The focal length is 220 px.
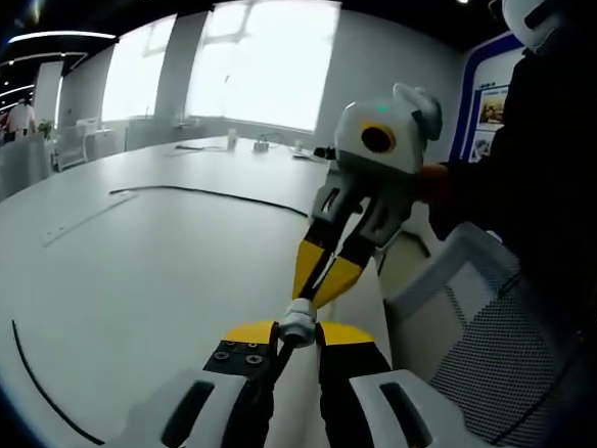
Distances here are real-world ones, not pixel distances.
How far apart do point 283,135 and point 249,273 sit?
237.1 centimetres

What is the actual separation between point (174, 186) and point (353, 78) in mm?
2232

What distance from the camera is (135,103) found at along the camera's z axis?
2.444 m

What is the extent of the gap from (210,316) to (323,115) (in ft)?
7.837

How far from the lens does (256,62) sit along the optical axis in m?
2.093

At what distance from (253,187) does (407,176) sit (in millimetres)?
539

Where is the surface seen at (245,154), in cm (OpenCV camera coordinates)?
(-29.3, -38.6, 113.8)

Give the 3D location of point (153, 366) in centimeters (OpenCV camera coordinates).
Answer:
(-13.8, 13.6, 13.7)

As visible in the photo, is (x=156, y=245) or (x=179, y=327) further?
(x=156, y=245)

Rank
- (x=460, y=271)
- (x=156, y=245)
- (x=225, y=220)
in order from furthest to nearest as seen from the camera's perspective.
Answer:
(x=225, y=220), (x=156, y=245), (x=460, y=271)

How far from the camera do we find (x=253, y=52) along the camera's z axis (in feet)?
6.678

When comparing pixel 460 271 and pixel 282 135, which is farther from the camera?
pixel 282 135

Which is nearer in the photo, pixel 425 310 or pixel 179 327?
pixel 179 327

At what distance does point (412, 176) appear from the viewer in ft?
0.520

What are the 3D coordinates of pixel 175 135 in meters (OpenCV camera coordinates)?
(-1.630, -1.178, 2.355)

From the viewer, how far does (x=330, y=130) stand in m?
2.223

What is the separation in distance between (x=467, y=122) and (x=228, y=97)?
286.5 cm

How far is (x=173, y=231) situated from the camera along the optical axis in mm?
348

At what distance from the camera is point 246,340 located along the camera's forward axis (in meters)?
0.086

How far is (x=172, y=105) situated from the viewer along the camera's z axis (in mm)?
2441

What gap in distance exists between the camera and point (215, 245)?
342mm

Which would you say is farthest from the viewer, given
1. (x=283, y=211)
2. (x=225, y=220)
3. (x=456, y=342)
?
(x=283, y=211)

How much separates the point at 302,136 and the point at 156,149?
1.697m
